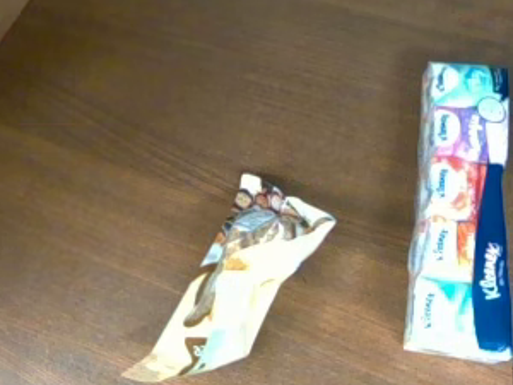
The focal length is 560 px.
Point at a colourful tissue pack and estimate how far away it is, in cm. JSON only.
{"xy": [457, 303], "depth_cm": 43.1}
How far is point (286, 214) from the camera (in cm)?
48.7
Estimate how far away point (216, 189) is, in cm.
56.9
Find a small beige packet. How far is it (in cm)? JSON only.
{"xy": [276, 228], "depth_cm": 48.1}
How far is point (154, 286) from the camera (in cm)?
53.1
